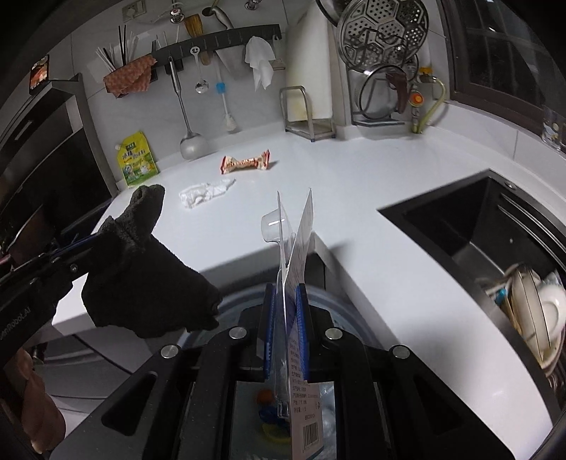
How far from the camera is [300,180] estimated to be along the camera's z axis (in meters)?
0.382

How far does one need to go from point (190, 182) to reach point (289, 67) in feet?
1.610

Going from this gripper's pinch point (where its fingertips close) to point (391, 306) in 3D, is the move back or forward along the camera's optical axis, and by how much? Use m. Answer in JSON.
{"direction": "forward", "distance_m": 0.041}

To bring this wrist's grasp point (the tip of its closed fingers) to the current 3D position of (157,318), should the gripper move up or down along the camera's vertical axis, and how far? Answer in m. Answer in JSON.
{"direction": "down", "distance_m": 0.028}

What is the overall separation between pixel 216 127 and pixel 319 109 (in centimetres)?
37.0

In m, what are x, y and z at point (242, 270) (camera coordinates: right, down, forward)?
(-0.052, 0.036, 0.266)

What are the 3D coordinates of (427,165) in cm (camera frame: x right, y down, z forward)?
(30.9, -16.4, 37.6)

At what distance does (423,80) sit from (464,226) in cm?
46.4

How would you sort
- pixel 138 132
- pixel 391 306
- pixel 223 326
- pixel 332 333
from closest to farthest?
pixel 332 333 < pixel 391 306 < pixel 223 326 < pixel 138 132

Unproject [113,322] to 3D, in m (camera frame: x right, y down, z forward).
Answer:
(-0.133, 0.063, 0.122)

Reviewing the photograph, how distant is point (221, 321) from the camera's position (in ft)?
0.959

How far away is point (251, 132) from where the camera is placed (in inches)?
27.59

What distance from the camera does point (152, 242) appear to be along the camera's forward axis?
0.451ft

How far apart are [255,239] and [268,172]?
213mm

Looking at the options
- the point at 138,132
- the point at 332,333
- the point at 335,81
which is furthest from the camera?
the point at 138,132

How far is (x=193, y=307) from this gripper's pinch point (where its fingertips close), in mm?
92

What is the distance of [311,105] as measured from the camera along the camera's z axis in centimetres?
49.9

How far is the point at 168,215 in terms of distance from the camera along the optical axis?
373 mm

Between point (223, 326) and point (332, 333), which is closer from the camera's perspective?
point (332, 333)

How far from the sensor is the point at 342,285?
232mm

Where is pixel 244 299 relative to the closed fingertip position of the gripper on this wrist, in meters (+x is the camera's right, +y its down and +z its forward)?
(-0.056, 0.044, 0.163)

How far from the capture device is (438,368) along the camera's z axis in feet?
0.378

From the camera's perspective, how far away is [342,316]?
0.254 meters

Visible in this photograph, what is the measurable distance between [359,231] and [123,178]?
2.585 ft

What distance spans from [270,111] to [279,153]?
11.16 inches

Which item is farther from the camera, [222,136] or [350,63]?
[222,136]

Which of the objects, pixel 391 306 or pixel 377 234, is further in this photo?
pixel 377 234
